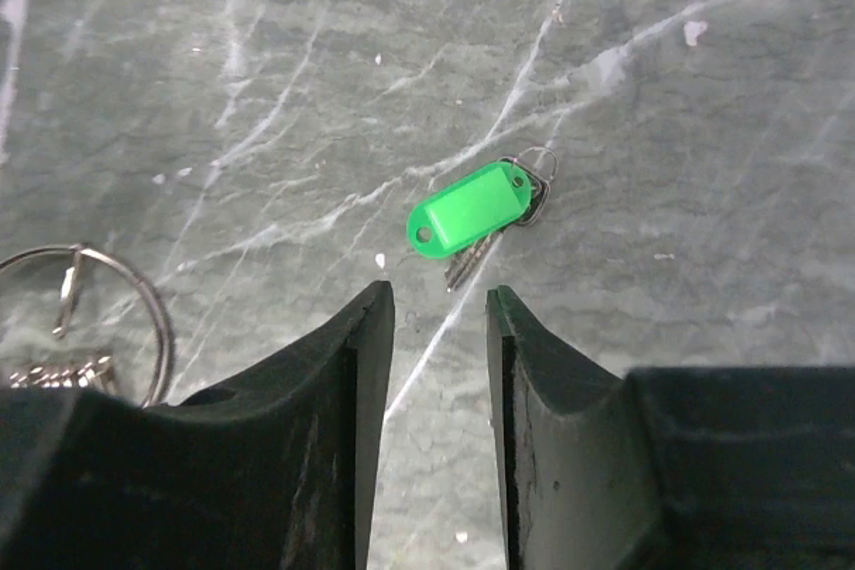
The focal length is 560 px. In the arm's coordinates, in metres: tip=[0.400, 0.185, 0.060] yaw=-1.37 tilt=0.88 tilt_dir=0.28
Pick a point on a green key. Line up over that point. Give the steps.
Green key: pixel (484, 202)
Where the gripper would land: (468, 272)
Error right in the image ≈ 0.006 m
Error up in the image ≈ 0.025 m
Image right, in the arm's axes = (cos(yaw), sin(yaw)) = (cos(-1.37), sin(-1.37)) = (0.199, -0.980)
Image up, in the arm's axes = (-sin(yaw), cos(yaw)) = (0.980, 0.199)
Move = error right · image right + error up · image up = 0.006 · (0.199, -0.980) + 0.025 · (0.980, 0.199) = (0.026, -0.001) m
New position = tip + move = (0.400, 0.185) + (0.026, -0.001) = (0.426, 0.184) m
Length of the move = √(0.026² + (-0.001)²) = 0.026 m
Lined up already (within 0.02 m)? 0.026 ≥ 0.02, so no
